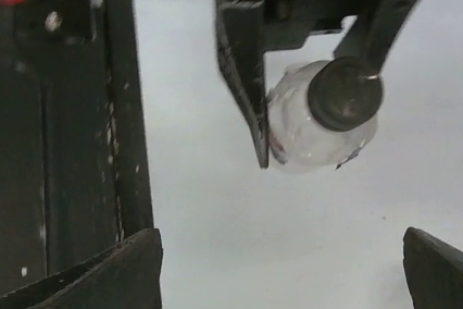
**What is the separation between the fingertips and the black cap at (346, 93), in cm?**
The black cap at (346, 93) is 7 centimetres away.

